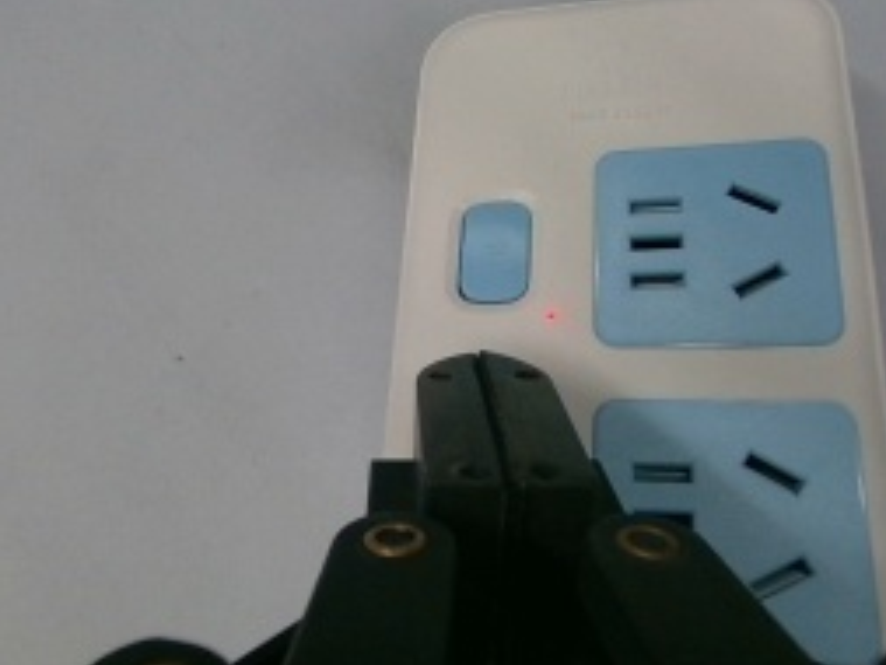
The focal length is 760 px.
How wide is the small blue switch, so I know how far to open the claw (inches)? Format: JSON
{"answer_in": 0.4}
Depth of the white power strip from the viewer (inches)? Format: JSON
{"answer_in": 4.6}
